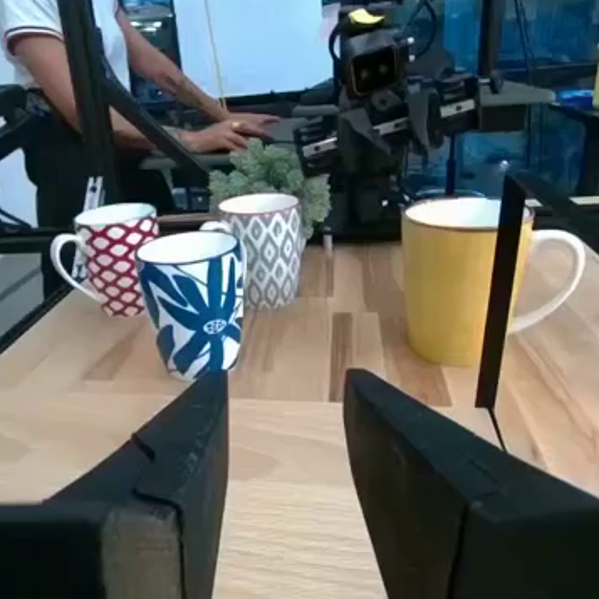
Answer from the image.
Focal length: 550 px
> If I want a cropped picture showing the yellow mug near (443, 329) without the white handle near (541, 235), should I cut from the right or left side?
right
> If the white handle near (541, 235) and the yellow mug near (443, 329) traded places, would the yellow mug near (443, 329) then be on the right or left of the white handle near (541, 235) in the photo?
right
